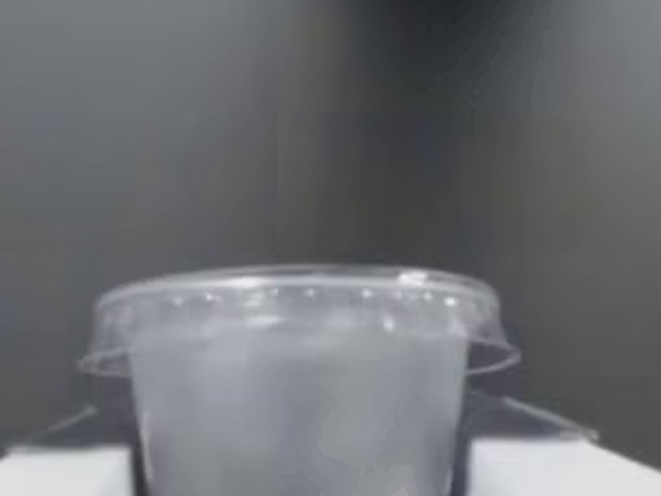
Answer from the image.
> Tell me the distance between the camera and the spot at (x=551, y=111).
About 257 millimeters
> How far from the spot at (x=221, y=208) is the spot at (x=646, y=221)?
About 77 millimeters
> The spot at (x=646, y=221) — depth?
About 251 millimeters
